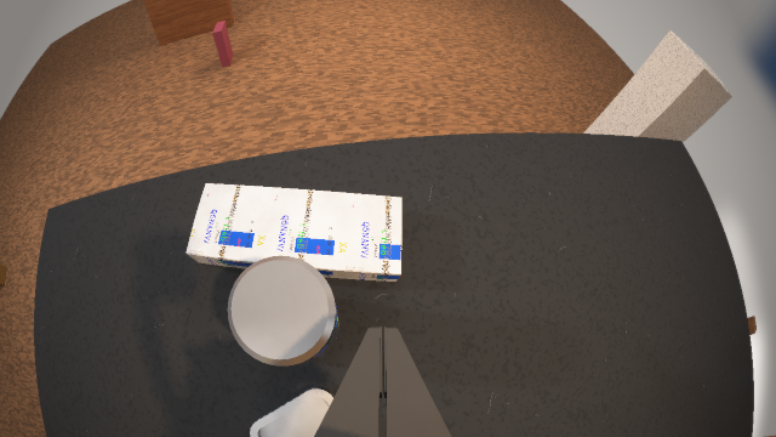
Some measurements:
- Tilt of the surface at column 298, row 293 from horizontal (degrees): 0°
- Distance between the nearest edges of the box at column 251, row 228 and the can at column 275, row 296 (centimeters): 1.6 centimeters
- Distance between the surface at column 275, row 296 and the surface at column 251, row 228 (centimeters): 12.9 centimeters
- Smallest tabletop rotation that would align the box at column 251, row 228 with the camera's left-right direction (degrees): 1°
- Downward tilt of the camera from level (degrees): 64°
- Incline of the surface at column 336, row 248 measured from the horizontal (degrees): 0°
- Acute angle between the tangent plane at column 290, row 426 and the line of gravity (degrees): 90°
